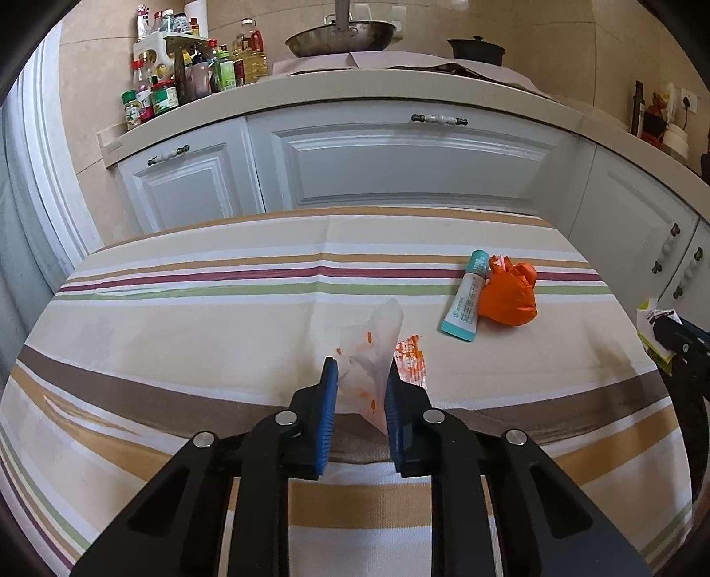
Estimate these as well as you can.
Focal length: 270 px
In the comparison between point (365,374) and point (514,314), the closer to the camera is point (365,374).
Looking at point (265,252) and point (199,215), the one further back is point (199,215).
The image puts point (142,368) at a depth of 0.151 m.
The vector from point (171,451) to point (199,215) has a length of 0.603 m.
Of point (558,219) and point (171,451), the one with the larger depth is point (558,219).
